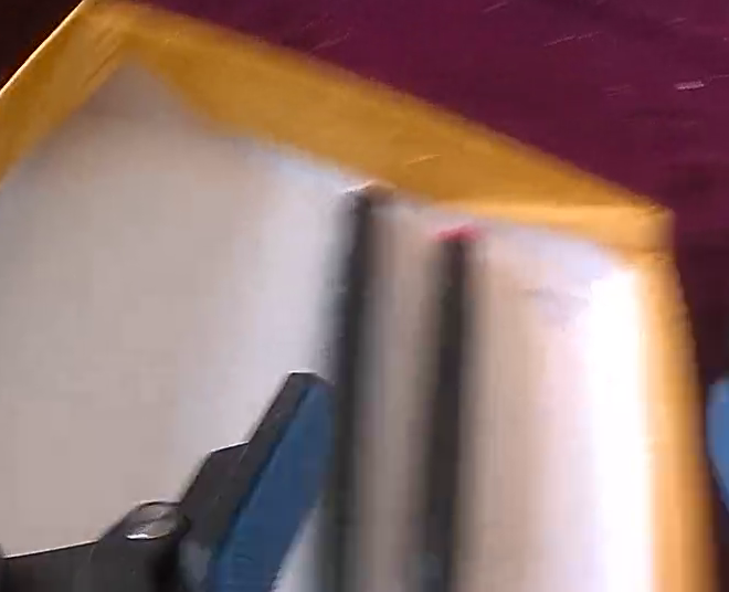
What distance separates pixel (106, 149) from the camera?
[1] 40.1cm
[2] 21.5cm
2
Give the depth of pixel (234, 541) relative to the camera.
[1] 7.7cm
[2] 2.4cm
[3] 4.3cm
1
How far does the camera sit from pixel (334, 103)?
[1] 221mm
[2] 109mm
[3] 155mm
1
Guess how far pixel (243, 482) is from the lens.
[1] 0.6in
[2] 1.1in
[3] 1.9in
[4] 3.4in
4
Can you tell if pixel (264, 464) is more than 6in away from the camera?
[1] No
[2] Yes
1
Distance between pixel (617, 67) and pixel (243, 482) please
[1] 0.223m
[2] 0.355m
2
